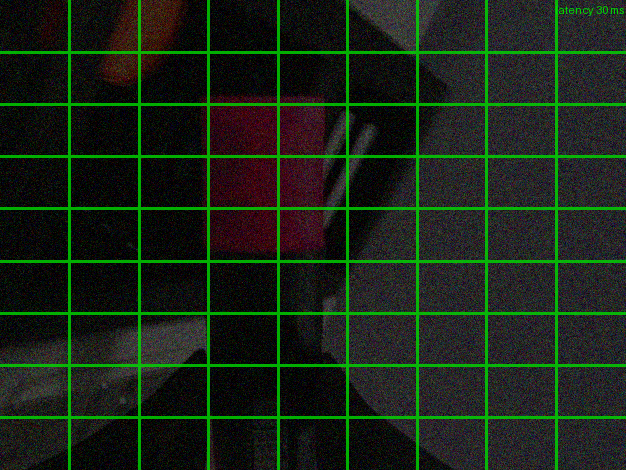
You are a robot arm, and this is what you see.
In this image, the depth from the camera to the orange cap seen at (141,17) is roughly 0.123 m.
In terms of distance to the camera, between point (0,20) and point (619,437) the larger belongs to point (619,437).
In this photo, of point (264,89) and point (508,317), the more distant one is point (508,317).
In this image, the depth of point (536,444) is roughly 0.503 m.
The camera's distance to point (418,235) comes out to 0.553 m.
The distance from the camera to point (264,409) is 0.134 m.
